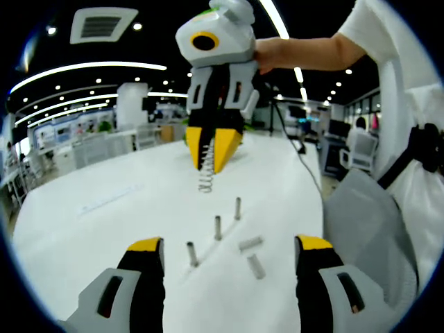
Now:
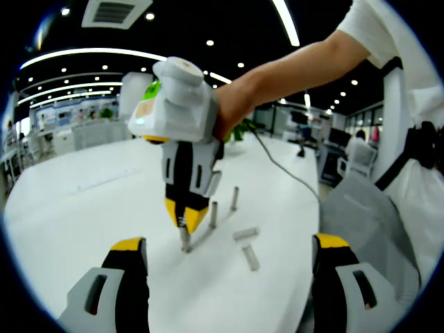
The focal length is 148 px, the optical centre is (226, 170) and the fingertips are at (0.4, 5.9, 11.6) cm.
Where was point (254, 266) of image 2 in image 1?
[259, 274]
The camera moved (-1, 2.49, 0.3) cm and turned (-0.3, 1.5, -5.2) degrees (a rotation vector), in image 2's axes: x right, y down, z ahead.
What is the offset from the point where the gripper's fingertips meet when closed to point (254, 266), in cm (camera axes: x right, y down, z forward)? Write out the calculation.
Match in image 1: (259, 274)
Lens distortion: too large to triangulate
Depth ≈ 19.5 cm
Right of the camera ≈ 4.4 cm
Down from the camera ≈ 15.3 cm
From the fingertips = (right, down, depth) - fingertips = (4.4, 15.3, 19.5) - (0.4, 5.9, 11.6) = (4.0, 9.4, 7.9) cm
Between the fingers? no
